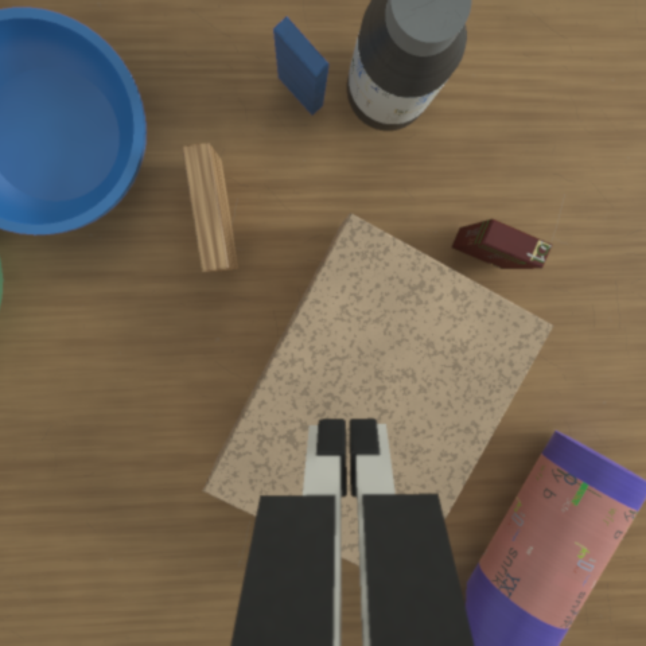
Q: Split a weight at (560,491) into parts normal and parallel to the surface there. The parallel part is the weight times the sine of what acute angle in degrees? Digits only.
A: 53
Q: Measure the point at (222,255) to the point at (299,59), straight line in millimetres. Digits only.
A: 93
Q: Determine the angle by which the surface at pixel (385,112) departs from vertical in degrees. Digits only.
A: 0
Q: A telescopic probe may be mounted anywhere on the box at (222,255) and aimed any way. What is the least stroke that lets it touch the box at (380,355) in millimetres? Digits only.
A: 38
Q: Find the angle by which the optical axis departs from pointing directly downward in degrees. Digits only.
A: 6
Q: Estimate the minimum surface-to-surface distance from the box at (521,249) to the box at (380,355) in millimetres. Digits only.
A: 17
